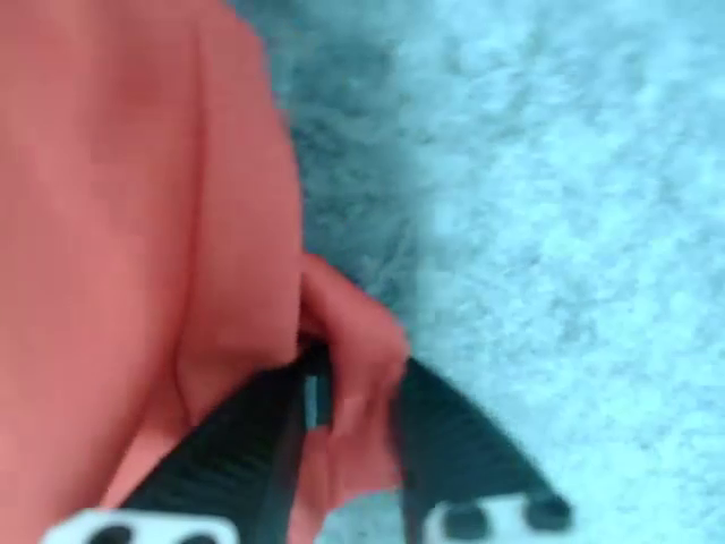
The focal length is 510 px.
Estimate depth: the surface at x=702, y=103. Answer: 100 millimeters
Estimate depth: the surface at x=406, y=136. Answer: 101 millimeters
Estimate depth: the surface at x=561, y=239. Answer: 114 millimeters
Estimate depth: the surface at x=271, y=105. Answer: 93 millimeters
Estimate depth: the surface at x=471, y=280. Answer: 118 millimeters
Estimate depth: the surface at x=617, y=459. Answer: 149 millimeters
